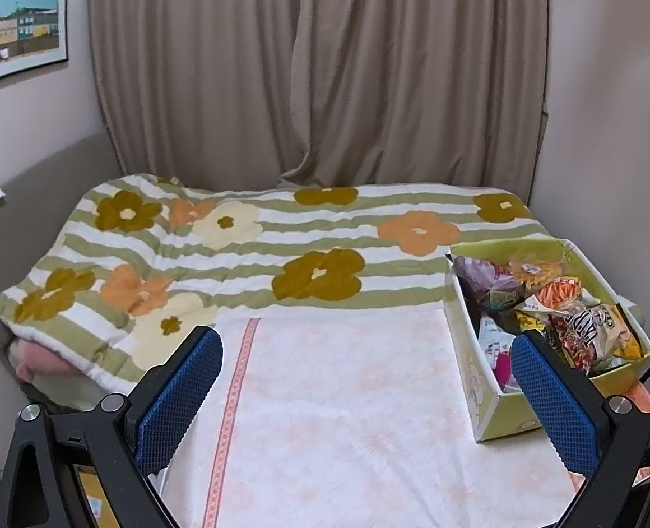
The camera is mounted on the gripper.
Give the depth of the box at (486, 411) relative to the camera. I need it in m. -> Around 0.36 m.
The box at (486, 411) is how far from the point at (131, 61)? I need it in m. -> Around 1.88 m.
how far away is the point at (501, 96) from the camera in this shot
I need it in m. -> Around 1.29 m.
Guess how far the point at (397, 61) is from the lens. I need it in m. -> Around 1.29 m.
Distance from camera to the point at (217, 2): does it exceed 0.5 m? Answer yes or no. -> Yes.
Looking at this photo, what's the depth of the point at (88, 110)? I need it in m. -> Around 1.28 m.
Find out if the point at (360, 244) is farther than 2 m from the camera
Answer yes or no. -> No.
